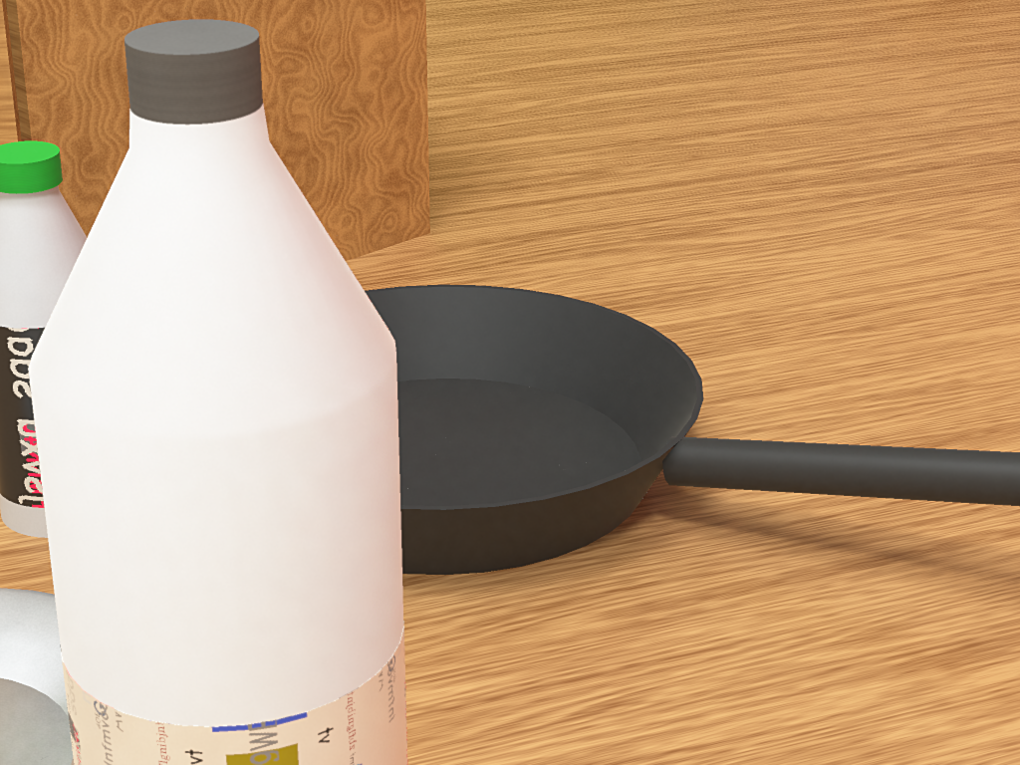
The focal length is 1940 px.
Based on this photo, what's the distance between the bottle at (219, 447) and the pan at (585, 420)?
approximately 20.8 inches
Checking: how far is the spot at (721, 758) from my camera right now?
approximately 27.9 inches
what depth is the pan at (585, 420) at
approximately 37.4 inches
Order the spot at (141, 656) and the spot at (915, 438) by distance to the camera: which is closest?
the spot at (141, 656)
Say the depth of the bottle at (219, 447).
approximately 17.0 inches
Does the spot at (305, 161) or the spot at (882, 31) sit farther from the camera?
the spot at (882, 31)
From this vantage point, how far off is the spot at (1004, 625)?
approximately 31.1 inches
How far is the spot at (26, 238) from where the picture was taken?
approximately 31.6 inches
